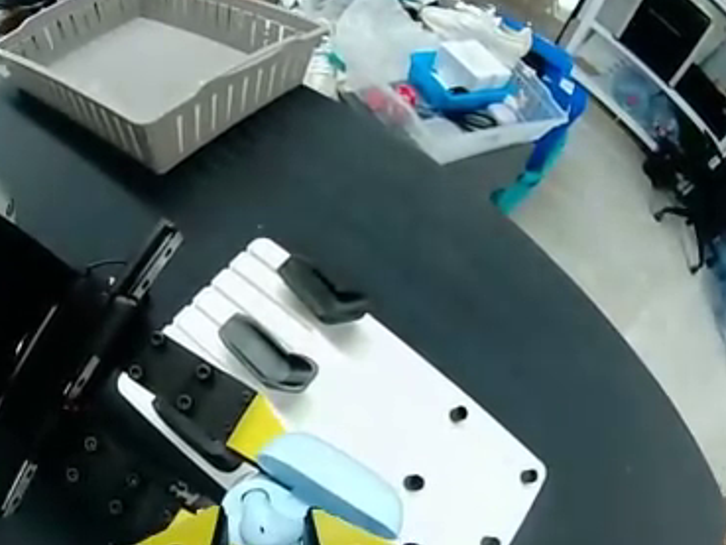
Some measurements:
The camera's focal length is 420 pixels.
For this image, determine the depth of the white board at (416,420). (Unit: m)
0.280

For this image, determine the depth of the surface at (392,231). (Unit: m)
0.367

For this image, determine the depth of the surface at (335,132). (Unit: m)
0.417

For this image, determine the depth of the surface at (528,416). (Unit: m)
0.316

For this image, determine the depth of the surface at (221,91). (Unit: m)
0.332

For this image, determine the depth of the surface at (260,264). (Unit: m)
0.307

